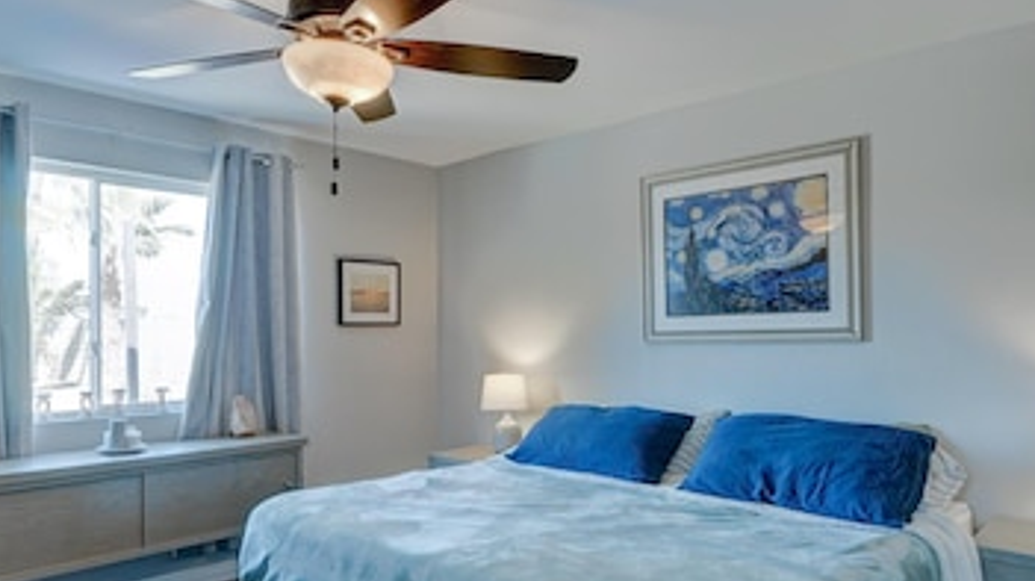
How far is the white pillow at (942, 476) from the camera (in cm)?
287.7
